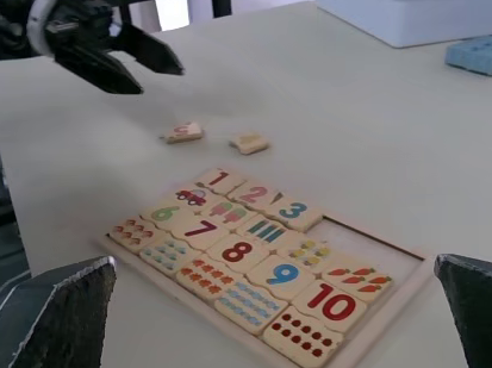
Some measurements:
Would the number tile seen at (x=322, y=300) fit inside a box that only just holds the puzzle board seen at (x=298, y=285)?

yes

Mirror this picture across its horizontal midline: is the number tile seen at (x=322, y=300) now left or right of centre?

right

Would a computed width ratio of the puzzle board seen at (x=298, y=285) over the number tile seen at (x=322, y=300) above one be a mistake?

no

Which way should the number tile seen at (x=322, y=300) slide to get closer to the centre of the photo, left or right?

left

